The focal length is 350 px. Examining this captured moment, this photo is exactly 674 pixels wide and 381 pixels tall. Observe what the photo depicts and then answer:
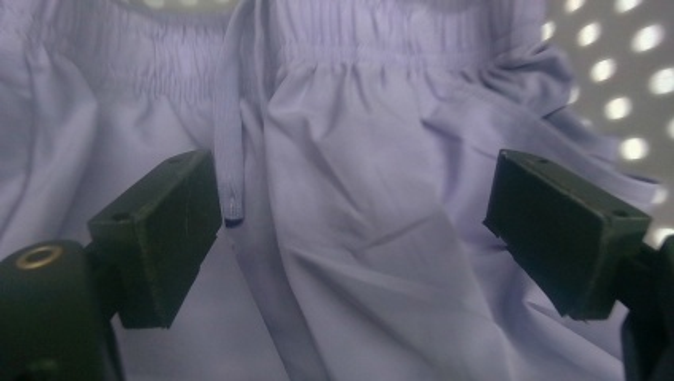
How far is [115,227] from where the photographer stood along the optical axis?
6.4 cm

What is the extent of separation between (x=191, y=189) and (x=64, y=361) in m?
0.044

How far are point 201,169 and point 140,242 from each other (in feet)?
0.096

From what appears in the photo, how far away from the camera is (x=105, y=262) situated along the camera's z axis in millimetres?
66

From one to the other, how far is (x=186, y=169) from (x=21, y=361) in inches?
1.89

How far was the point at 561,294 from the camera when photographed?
0.078 m

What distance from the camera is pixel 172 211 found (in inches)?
2.97

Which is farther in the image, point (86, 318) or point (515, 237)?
point (515, 237)

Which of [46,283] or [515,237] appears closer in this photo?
[46,283]

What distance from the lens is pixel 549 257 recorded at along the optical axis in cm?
8.2

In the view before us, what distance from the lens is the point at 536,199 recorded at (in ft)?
0.282

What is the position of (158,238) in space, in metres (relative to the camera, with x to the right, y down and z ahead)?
(-0.036, 0.010, 0.070)

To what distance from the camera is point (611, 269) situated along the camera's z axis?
2.76 inches

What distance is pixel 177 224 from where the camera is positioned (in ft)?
0.254

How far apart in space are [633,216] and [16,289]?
10.9 cm

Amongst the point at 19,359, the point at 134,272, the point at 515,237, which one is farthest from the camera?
the point at 515,237

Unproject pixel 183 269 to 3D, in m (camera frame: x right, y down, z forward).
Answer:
(-0.036, 0.018, 0.080)
